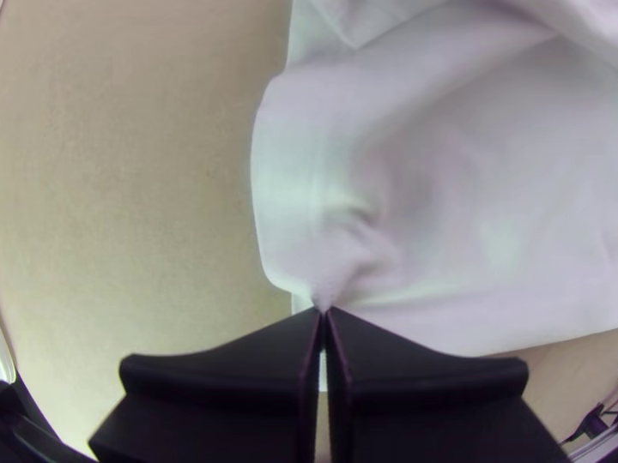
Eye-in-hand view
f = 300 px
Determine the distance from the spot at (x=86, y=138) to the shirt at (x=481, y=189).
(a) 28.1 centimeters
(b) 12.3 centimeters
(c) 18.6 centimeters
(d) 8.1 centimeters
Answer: (c) 18.6 centimeters
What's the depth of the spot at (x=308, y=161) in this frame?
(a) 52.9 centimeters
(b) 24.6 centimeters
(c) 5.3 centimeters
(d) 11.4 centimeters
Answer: (d) 11.4 centimeters
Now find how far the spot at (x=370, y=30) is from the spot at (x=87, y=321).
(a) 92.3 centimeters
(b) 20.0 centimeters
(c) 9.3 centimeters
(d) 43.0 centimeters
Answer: (b) 20.0 centimeters
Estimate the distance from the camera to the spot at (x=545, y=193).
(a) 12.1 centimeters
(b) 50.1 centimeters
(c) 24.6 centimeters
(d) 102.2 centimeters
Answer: (a) 12.1 centimeters
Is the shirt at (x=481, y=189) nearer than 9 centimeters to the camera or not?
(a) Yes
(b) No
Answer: (b) No
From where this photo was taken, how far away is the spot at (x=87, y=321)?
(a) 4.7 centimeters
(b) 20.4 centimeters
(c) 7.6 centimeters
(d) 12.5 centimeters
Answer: (d) 12.5 centimeters
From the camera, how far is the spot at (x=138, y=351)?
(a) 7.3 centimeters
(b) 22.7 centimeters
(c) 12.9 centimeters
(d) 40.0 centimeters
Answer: (c) 12.9 centimeters
